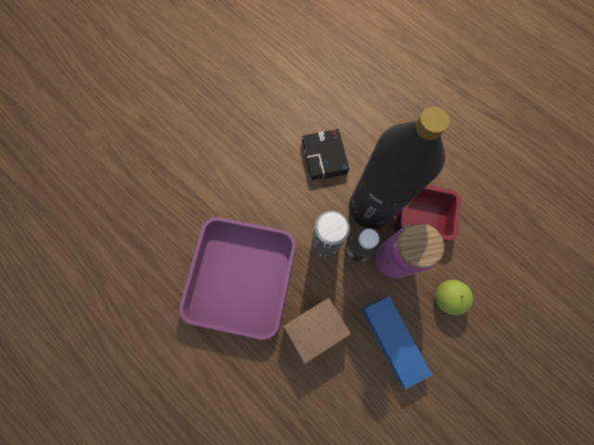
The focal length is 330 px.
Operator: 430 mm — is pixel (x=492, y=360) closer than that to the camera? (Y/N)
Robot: N
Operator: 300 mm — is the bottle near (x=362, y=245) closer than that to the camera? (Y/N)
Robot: N
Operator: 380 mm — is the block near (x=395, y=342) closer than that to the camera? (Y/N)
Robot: N
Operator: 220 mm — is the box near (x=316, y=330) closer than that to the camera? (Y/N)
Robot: N
